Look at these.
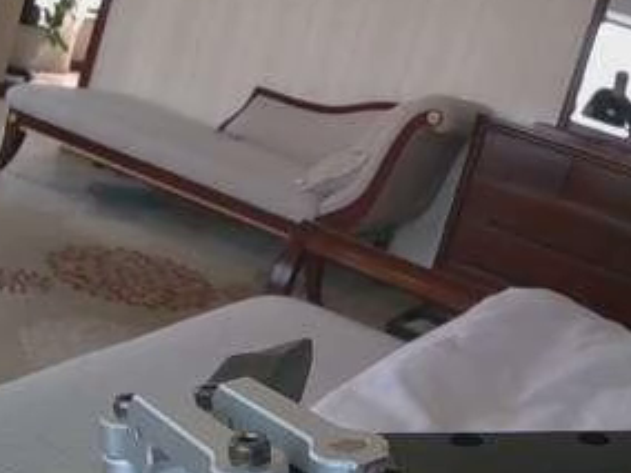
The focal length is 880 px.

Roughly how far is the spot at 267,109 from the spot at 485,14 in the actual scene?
Roughly 1.07 metres.
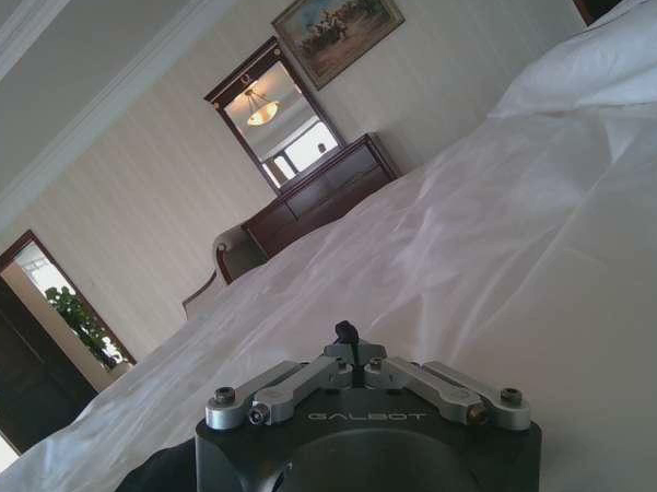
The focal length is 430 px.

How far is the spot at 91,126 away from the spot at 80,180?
Roughly 0.53 metres.
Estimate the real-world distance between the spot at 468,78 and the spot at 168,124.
Roughly 2.38 metres.
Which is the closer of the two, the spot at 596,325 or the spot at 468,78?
The spot at 596,325.
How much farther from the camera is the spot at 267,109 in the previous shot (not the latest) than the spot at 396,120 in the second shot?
0.79 metres.
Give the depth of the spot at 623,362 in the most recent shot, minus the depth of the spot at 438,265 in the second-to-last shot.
-3.23 metres.
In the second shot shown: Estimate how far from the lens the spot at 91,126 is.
Roughly 3.66 metres.
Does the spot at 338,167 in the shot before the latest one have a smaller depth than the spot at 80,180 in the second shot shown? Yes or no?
Yes.
